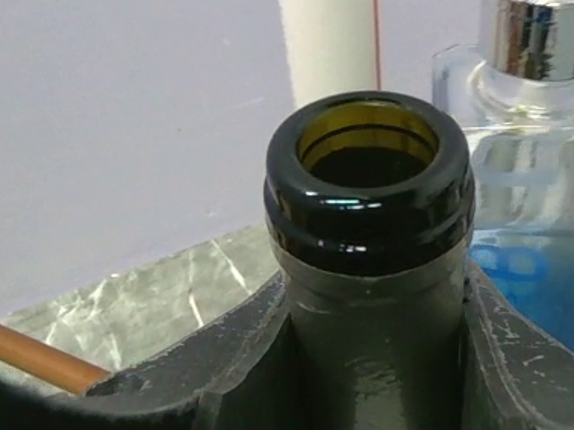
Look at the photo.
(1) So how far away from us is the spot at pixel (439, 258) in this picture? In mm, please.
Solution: Roughly 90 mm
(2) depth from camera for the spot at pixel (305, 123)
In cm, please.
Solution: Roughly 10 cm
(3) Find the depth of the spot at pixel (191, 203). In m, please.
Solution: Roughly 0.54 m
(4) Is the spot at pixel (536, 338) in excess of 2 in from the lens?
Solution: Yes
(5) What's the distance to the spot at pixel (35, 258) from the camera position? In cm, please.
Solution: Roughly 52 cm
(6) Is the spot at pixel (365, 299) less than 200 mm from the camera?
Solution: Yes
